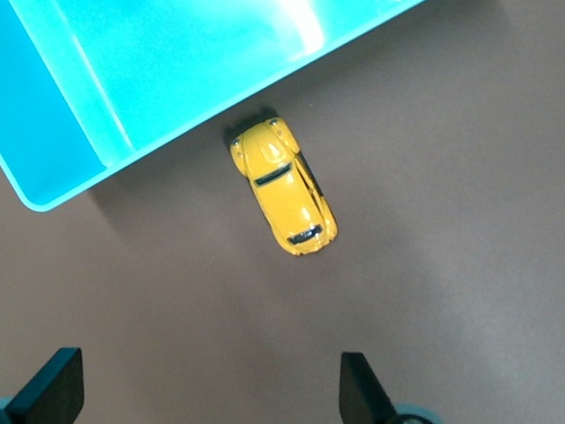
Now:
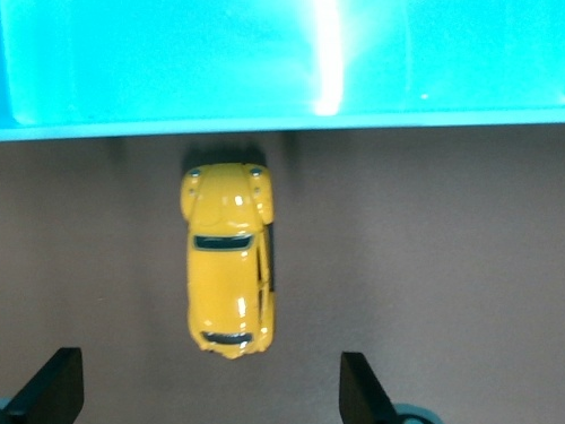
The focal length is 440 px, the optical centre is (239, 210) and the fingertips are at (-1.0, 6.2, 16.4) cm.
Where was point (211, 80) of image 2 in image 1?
[214, 78]
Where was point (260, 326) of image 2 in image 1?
[323, 219]
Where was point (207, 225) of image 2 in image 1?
[258, 170]
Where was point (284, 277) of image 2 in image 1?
[325, 183]
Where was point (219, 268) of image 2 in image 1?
[278, 192]
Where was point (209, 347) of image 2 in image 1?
[298, 249]
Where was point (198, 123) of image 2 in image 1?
[215, 109]
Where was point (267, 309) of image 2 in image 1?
[322, 206]
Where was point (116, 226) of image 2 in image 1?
[201, 203]
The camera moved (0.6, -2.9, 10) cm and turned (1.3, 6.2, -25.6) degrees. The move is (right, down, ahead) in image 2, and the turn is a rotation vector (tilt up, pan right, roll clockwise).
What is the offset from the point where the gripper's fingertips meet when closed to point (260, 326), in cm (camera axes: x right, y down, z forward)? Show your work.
In image 1: (323, 219)
Lens distortion: small
Without the rotation = (323, 219) rotated by (-1.3, -6.2, 25.6) degrees = (262, 253)
Shift in y = 253 - 326 = -73 px
Pixels from centre = 253 - 210 = 43 px
Depth = (focal length * move down - pixels from centre * move ahead) / shift = (440 * (-2.9) - 43 * 10) / (-73) = (-1276 - 430) / (-73) = -1706 / (-73) = 23.4 cm
Right of the camera = (x - centre x) * depth / focal length = (260 - 239) * 23.4 / 440 = 1.1 cm
Down from the camera = (y - centre y) * depth / focal length = (326 - 210) * 23.4 / 440 = 6.2 cm
Offset = (right, down, depth) - fingertips = (1.1, 6.2, 23.4) - (-1.0, 6.2, 16.4) = (2.1, 0.0, 7.0) cm
Between the fingers? no
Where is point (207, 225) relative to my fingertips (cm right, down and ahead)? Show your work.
In image 1: (258, 170)
Lens distortion: small
Without the rotation = (258, 170) rotated by (-1.3, -6.2, 25.6) degrees = (225, 181)
Shift in y = 181 - 225 = -44 px
Pixels from centre = 181 - 210 = -29 px
Depth = (focal length * move down - pixels from centre * move ahead) / shift = (440 * (-2.9) - (-29) * 10) / (-44) = (-1276 - (-290)) / (-44) = -986 / (-44) = 22.4 cm
Right of the camera = (x - centre x) * depth / focal length = (207 - 239) * 22.4 / 440 = -1.6 cm
Down from the camera = (y - centre y) * depth / focal length = (225 - 210) * 22.4 / 440 = 0.8 cm
Offset = (right, down, depth) - fingertips = (-1.6, 0.8, 22.4) - (-1.0, 6.2, 16.4) = (-0.6, -5.4, 6.0) cm
Between the fingers? no
